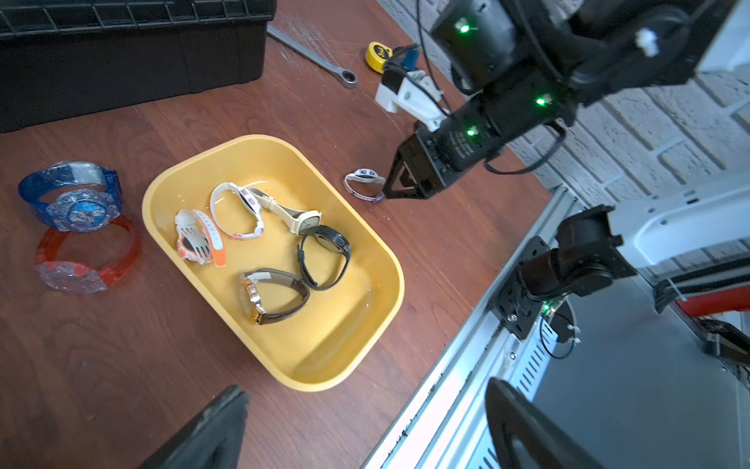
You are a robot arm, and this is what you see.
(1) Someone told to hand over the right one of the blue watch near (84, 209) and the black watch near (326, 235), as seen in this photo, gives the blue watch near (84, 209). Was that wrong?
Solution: Yes.
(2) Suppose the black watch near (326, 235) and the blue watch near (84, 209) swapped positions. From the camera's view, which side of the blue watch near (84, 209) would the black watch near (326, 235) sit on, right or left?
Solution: Left.
